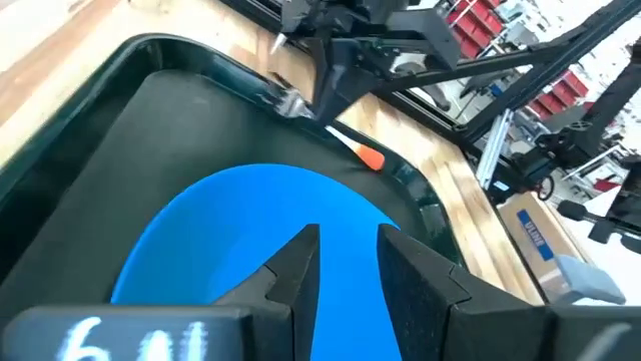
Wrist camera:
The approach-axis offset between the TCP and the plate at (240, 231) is 0.097 meters.
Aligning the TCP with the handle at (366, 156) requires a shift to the right.
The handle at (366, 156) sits 0.382 meters from the camera.
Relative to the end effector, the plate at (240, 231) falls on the left.
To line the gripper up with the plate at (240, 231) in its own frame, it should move 0.066 meters left and 0.049 meters down.
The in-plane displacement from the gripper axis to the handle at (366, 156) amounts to 0.040 meters right and 0.046 meters down.
